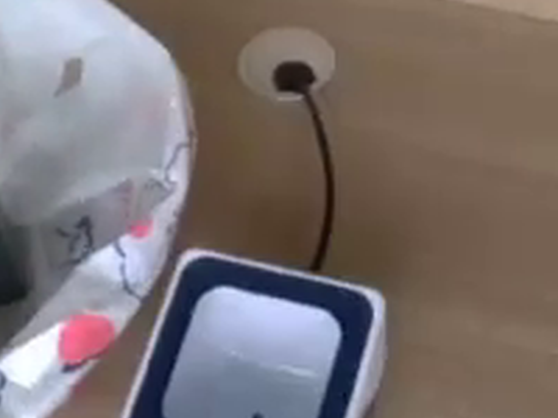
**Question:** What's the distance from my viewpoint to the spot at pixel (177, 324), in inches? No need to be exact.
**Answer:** approx. 15 in

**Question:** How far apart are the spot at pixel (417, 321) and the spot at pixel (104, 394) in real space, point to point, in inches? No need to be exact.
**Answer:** approx. 6 in

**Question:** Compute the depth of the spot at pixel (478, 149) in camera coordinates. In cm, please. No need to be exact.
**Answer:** approx. 52 cm

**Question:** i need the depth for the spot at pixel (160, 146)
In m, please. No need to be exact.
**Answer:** approx. 0.44 m

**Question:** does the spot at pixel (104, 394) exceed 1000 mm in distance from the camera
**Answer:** no

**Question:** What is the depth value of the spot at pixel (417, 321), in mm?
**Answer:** approx. 453 mm

